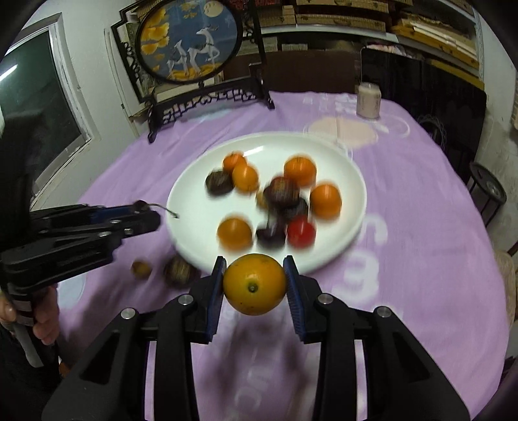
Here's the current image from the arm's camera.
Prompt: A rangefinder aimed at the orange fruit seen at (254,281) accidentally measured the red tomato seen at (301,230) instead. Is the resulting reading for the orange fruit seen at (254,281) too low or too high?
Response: too high

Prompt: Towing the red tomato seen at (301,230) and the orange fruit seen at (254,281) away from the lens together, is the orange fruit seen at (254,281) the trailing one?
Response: yes

